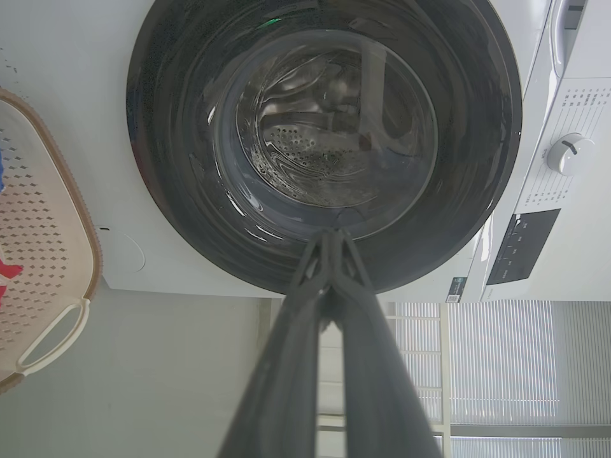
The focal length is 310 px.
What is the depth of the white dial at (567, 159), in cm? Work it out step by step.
True span ≈ 5.8 cm
Edges: (560, 173), (581, 135)
Apparent span = √((581 − 560)² + (173 − 135)²) = 43 px
Depth = focal length × true span ÷ apparent span = 310 × 5.8 ÷ 43 = 41.8 cm
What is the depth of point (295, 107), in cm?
45.4
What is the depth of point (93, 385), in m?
0.614
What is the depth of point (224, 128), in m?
0.443
